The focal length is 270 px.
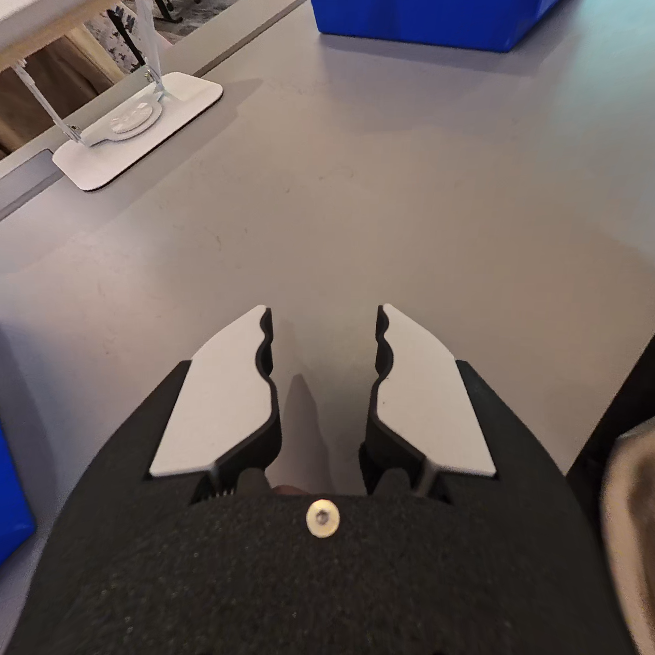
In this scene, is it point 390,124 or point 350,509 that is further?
point 390,124

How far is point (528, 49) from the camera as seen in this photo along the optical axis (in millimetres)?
268

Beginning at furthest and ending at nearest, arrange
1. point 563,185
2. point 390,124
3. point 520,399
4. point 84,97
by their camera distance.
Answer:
point 84,97
point 390,124
point 563,185
point 520,399

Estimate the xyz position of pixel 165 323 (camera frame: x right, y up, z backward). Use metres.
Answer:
(-0.127, 0.003, -0.216)

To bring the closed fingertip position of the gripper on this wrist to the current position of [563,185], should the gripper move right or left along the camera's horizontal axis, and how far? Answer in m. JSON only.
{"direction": "right", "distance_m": 0.167}

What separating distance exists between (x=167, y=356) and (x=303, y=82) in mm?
358

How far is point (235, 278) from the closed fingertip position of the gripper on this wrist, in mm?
111

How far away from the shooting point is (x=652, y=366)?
0.745 feet

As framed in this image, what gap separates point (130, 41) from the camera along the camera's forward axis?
4.448 ft

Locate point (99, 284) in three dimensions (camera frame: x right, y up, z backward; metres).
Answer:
(-0.210, 0.040, -0.253)

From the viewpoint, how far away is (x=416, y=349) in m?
0.096

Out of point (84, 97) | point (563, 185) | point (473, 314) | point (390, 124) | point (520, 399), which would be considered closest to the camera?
point (520, 399)

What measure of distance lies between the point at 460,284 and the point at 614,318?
0.079 m

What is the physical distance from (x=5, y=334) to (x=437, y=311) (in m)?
0.369

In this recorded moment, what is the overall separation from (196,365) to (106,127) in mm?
487

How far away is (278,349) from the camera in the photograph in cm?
18.5

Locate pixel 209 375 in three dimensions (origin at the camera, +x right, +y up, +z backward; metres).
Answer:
(-0.036, -0.015, -0.085)

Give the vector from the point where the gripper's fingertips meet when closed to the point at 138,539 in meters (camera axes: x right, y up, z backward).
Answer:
(-0.033, -0.048, 0.094)

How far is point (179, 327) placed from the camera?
0.211m

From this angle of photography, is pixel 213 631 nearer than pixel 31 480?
Yes

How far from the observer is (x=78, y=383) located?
0.681 ft

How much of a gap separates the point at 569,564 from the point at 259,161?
336mm

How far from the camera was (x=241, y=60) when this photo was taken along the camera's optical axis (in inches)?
15.86

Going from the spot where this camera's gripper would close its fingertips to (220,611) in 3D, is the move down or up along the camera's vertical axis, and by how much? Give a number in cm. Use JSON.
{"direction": "down", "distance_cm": 5.0}

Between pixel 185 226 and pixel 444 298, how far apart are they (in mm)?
241

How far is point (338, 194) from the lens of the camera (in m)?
0.237

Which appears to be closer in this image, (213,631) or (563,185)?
(213,631)
